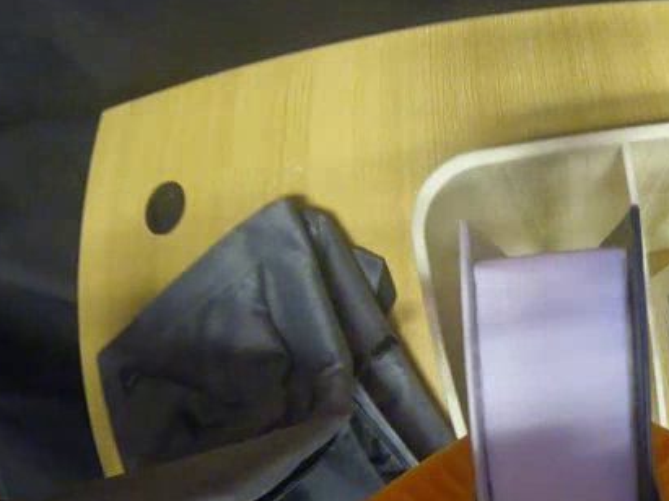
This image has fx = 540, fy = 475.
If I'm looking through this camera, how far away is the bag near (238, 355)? Close to 15.0 in.
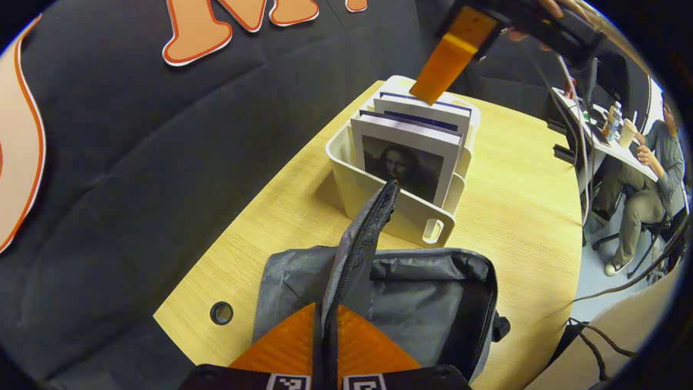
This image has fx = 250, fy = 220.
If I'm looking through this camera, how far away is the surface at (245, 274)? Close to 18.2 in.
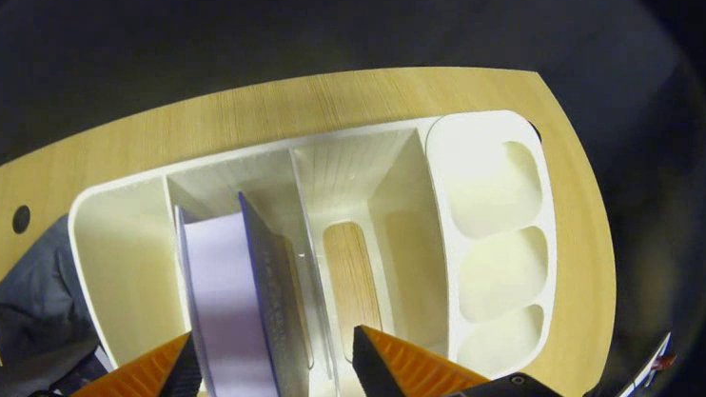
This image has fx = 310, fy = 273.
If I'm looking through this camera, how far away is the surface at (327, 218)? Close to 13.3 in.
